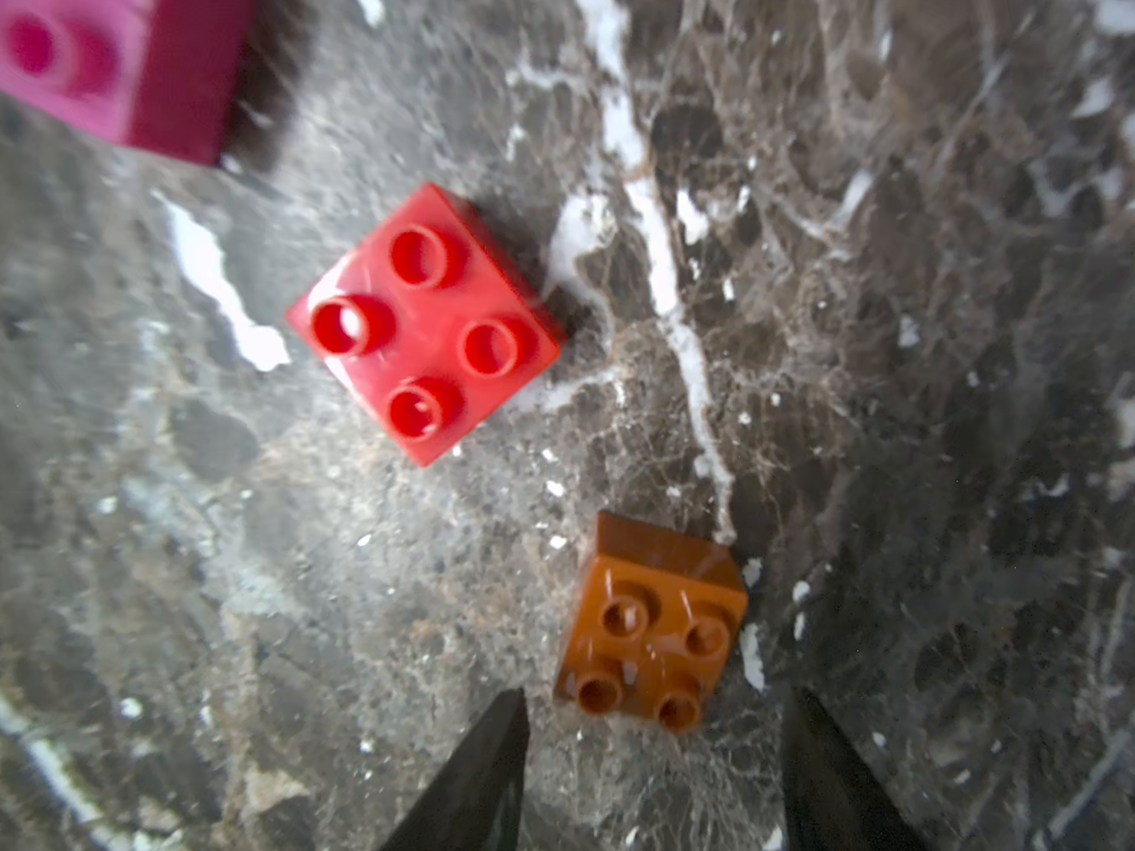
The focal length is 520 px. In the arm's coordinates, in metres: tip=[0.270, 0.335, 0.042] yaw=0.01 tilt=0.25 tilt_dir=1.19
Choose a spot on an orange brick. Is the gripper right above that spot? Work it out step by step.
Orange brick: pixel (663, 598)
Going straight down, the gripper lands at: (644, 692)
Error right in the picture: about 0.004 m
Error up in the picture: about 0.018 m
Picture right, in the arm's axes = (cos(yaw), sin(yaw)) = (cos(0.01), sin(0.01)) = (1.000, 0.010)
Picture up, in the arm's axes = (-sin(yaw), cos(yaw)) = (-0.010, 1.000)
Move = error right * picture right + error up * picture up = 0.004 * (1.000, 0.010) + 0.018 * (-0.010, 1.000) = (0.004, 0.018) m
New position = tip + move = (0.270, 0.335) + (0.004, 0.018) = (0.274, 0.353) m
Length of the move = sqrt(0.004^2 + 0.018^2) = 0.018 m
Lined up (within 0.02 m)? 0.018 < 0.02, so yes
